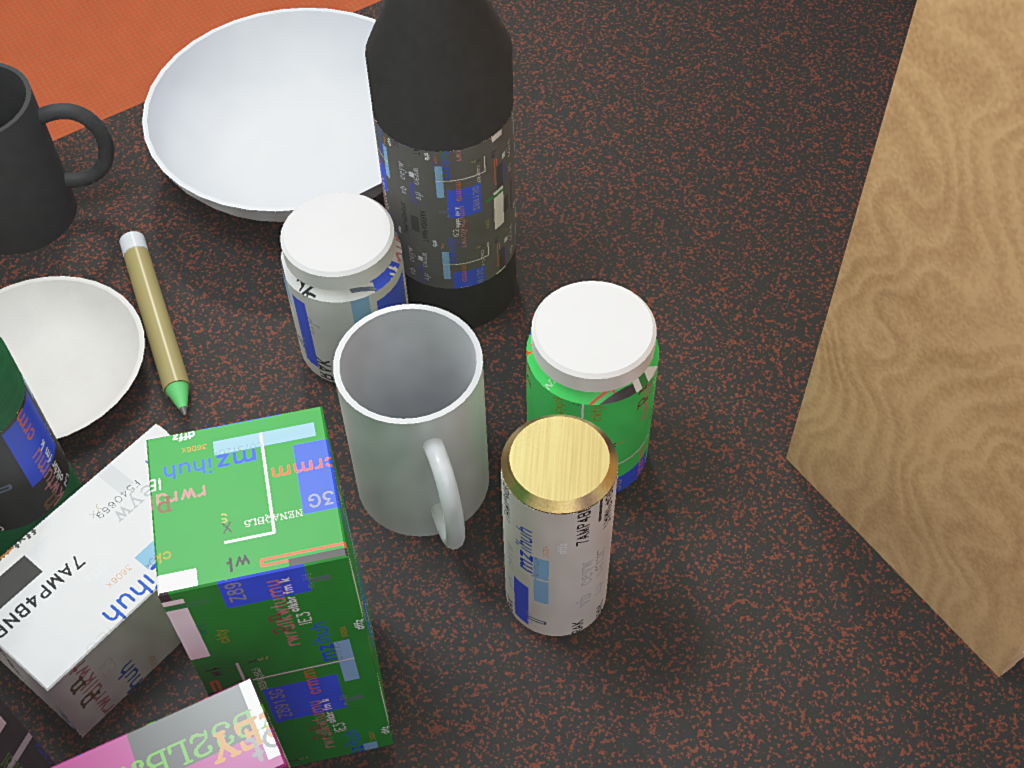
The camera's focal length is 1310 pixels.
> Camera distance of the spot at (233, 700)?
roughly 49.8 cm
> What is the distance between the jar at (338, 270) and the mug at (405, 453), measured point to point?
roughly 11.3 cm
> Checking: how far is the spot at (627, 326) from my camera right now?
roughly 65.5 cm
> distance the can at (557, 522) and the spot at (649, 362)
roughly 11.3 cm
